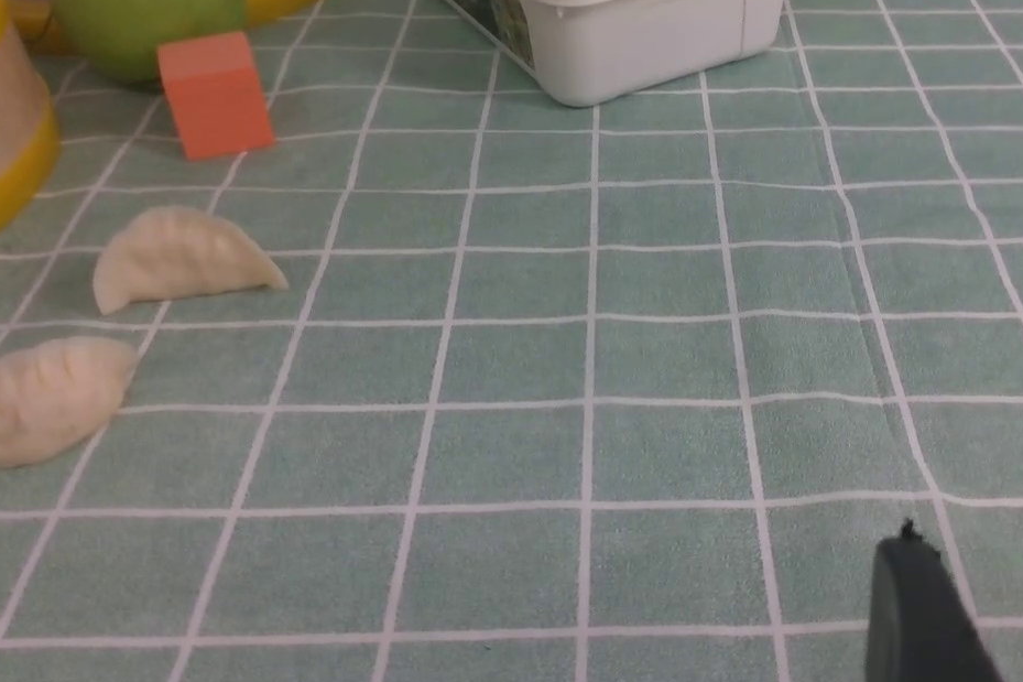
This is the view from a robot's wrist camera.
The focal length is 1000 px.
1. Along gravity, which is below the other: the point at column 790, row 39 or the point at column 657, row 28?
The point at column 790, row 39.
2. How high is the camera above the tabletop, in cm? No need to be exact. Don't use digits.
Twenty-two centimetres.
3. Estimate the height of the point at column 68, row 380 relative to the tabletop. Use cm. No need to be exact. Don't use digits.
Two centimetres.
